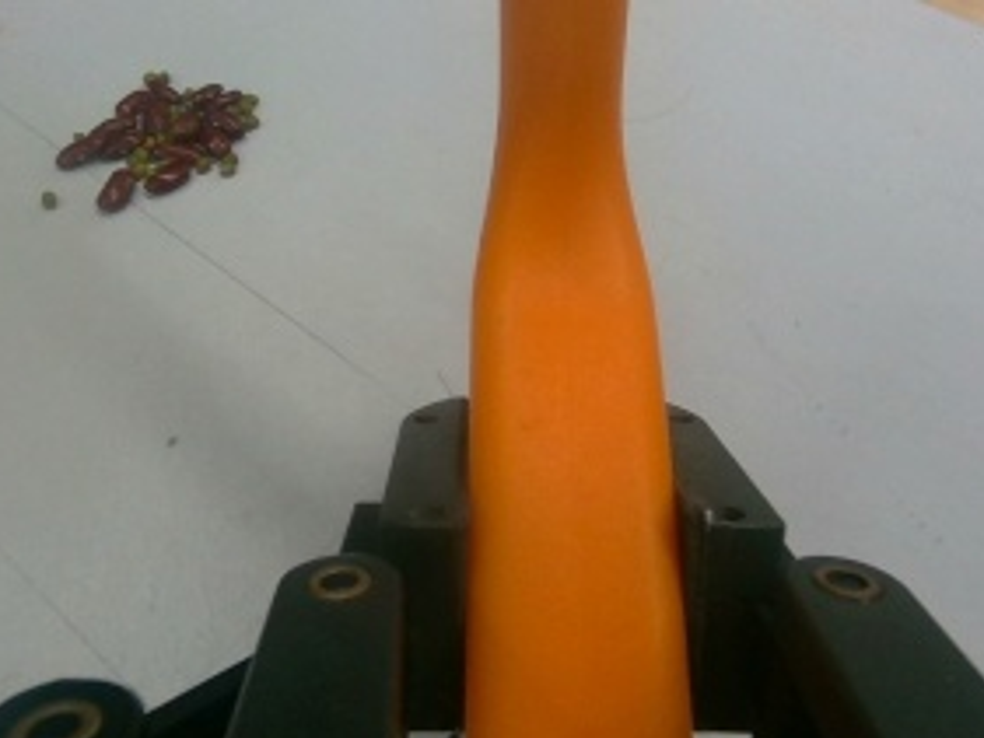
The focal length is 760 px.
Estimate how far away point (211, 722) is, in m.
0.066
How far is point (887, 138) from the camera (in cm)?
27.5
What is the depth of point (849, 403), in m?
0.210
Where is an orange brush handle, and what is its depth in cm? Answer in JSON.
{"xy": [569, 299], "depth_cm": 9.7}
